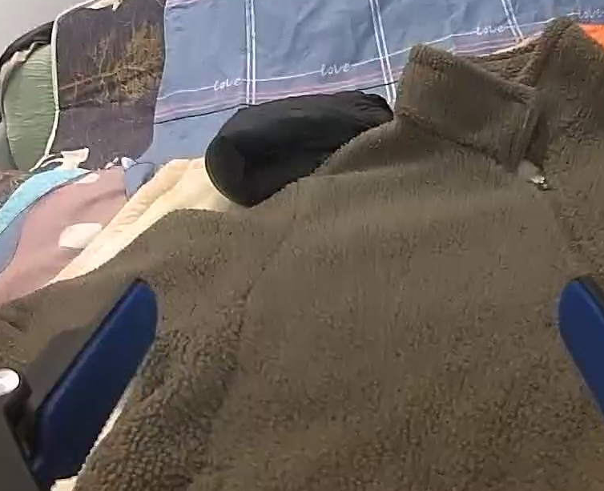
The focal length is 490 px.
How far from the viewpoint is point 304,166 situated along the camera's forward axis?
49.6cm

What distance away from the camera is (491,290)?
29.3 centimetres

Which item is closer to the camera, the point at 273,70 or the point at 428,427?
the point at 428,427

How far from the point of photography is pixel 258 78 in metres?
1.097

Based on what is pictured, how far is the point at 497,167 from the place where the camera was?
40.6 cm

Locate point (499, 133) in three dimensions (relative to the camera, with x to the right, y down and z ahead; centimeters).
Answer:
(18.0, -9.8, 41.3)

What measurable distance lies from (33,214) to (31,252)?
10.3 cm

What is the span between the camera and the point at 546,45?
16.15 inches

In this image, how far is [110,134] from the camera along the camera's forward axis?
120.4cm

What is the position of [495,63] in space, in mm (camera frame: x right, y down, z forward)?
(201, -184, 455)

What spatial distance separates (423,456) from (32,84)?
1.557 m

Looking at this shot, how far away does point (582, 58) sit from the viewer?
0.390 metres

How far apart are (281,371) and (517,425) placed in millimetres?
134

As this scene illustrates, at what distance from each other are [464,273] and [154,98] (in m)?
1.061

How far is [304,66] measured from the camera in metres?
1.090

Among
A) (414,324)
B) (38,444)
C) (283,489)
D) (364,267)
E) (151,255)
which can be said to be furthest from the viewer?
(151,255)

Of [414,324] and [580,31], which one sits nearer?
[414,324]

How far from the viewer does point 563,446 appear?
184 mm

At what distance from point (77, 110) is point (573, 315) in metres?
1.436

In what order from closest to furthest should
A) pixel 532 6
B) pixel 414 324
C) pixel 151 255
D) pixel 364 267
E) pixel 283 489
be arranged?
pixel 283 489
pixel 414 324
pixel 364 267
pixel 151 255
pixel 532 6

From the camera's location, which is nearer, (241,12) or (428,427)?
(428,427)

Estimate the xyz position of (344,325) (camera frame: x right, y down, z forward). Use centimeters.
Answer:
(2.5, 5.0, 30.3)

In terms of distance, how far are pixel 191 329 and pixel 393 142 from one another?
0.257 m
